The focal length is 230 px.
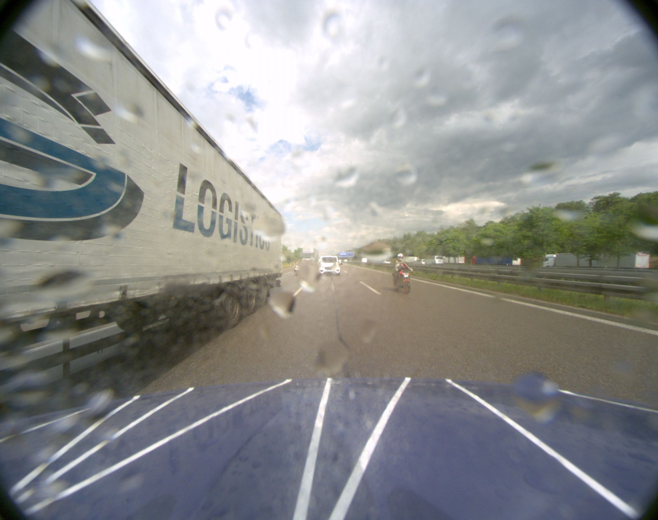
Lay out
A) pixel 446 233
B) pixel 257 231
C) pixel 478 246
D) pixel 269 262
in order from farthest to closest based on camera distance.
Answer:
pixel 446 233 > pixel 478 246 > pixel 269 262 > pixel 257 231

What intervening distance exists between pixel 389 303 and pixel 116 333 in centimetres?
733

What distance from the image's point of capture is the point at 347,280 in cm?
1809

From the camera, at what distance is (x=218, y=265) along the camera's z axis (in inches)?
181

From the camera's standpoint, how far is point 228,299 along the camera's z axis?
524cm

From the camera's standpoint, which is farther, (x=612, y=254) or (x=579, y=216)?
(x=612, y=254)

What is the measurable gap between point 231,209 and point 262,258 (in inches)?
104

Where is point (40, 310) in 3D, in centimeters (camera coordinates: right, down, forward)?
(-219, 36, 175)

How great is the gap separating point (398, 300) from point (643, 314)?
5901 mm

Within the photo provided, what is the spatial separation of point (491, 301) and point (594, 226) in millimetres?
42298

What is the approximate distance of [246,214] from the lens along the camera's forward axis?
20.7 ft

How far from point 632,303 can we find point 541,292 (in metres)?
2.84

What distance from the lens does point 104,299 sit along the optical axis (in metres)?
2.27

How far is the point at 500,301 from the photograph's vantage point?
31.0ft

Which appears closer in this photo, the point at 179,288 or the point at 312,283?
the point at 179,288

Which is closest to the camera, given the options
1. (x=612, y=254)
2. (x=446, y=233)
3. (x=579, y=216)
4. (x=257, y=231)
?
(x=257, y=231)

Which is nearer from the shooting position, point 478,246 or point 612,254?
point 612,254

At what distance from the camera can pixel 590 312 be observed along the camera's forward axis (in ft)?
20.4

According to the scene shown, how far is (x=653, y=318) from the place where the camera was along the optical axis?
516 centimetres

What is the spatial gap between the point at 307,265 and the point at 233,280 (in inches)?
1483

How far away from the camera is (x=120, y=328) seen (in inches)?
113

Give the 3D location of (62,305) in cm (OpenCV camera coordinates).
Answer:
(-220, 35, 190)

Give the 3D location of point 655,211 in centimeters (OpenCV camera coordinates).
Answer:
(3877, -609, 2759)
